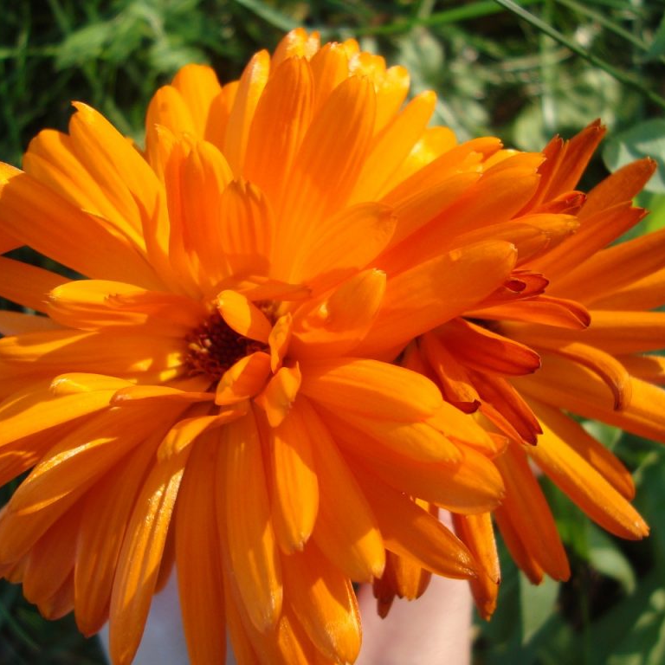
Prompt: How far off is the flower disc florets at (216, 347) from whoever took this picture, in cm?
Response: 12.3 centimetres from the camera.

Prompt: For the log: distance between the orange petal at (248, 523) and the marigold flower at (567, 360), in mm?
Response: Estimated: 40 millimetres.

